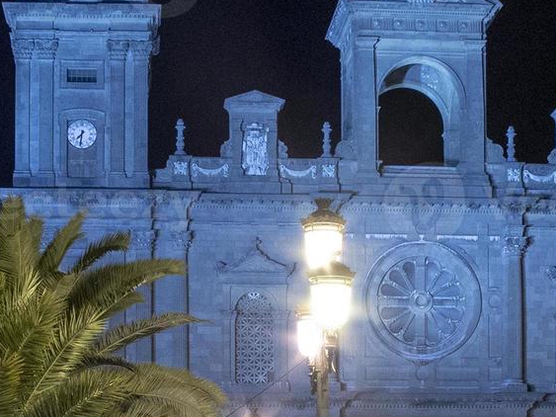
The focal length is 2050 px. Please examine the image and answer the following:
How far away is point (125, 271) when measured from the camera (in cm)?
2724

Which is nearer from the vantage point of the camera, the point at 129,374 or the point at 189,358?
the point at 129,374

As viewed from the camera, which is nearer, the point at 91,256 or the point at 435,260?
the point at 91,256

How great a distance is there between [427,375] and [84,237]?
12120mm

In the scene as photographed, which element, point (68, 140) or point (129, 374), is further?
point (68, 140)

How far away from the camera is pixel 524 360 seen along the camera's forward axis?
66.2m

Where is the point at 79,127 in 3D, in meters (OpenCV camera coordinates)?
(-6.21, -2.52, 64.61)

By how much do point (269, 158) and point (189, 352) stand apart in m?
6.73

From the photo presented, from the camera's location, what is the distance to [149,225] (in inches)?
2538

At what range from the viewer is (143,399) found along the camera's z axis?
28.9 m

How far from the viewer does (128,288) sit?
2747cm

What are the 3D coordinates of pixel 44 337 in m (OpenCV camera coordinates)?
(-2.74, 1.52, 24.21)

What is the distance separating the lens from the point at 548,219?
2623 inches

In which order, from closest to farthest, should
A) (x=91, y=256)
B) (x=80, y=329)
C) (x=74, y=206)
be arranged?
(x=80, y=329) → (x=91, y=256) → (x=74, y=206)

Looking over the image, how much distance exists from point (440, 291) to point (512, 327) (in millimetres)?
2598

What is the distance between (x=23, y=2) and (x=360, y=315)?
1461 centimetres

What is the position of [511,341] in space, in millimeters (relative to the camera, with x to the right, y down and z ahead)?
(7532, 4294, 66004)

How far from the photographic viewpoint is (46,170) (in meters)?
63.9

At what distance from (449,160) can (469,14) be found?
15.7 feet

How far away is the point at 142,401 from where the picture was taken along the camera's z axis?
2887cm

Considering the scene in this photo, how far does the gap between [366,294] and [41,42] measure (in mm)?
13081

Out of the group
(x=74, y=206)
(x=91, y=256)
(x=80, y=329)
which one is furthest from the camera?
(x=74, y=206)

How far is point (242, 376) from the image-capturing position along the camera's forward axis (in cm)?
6504
